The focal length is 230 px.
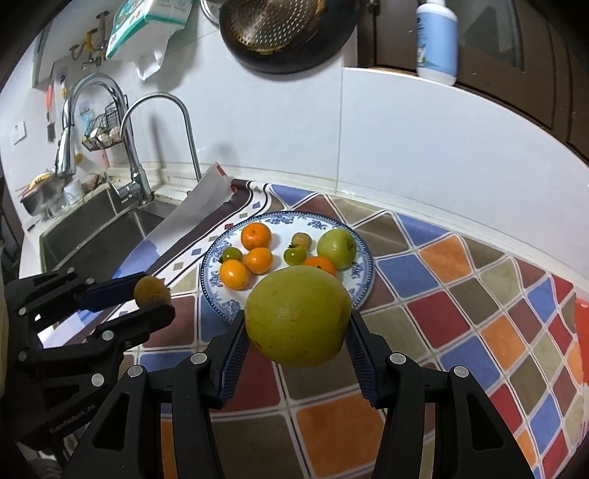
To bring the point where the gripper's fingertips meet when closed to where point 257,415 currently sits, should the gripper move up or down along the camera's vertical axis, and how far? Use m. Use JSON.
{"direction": "down", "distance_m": 0.101}

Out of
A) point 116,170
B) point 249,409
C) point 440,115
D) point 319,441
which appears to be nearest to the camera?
point 319,441

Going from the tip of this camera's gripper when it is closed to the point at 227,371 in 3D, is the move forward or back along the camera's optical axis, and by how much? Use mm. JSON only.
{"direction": "back", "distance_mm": 55}

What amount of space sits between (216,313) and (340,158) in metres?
0.281

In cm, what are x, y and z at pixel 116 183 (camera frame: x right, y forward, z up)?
(-70.7, 64.6, 27.4)

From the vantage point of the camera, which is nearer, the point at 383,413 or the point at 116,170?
the point at 383,413

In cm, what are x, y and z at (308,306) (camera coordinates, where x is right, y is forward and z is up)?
(0.4, 8.9, -2.1)

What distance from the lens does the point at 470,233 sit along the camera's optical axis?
0.899 feet

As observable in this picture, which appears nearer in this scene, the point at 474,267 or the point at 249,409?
the point at 249,409

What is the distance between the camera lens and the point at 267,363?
195mm

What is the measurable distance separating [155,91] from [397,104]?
56.0 centimetres

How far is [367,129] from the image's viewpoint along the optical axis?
0.279m

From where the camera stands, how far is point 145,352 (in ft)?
0.629

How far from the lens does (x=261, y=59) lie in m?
0.241

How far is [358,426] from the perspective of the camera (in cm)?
14.5

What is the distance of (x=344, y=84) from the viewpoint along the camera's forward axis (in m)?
0.249

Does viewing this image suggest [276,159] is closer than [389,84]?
No

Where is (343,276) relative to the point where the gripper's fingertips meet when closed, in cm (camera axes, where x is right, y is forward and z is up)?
(5.4, 14.1, 0.9)

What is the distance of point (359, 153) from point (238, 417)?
35.9cm

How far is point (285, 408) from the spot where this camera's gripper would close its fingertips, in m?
0.102

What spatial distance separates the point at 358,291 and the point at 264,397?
148mm

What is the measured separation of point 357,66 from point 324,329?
15.06 inches

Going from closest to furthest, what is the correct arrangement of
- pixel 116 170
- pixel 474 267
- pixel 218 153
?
pixel 474 267 < pixel 218 153 < pixel 116 170

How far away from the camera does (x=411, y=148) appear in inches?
10.44

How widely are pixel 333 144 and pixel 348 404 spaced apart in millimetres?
337

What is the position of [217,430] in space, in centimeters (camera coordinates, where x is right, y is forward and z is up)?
(-6.9, 14.1, -15.1)

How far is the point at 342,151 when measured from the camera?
1.048ft
